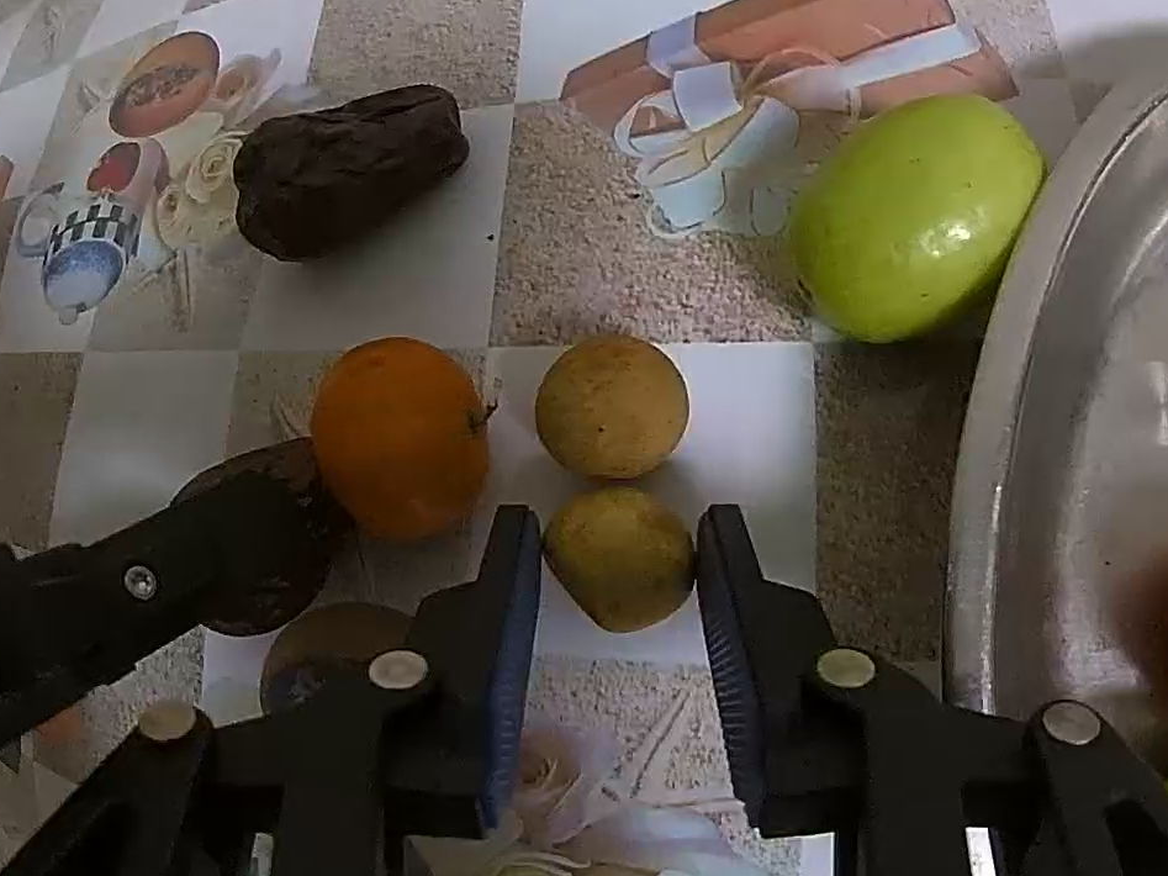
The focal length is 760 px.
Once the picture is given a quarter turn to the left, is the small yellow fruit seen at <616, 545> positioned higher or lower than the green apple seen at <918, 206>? lower
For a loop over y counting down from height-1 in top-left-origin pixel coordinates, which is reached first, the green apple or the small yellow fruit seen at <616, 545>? the small yellow fruit
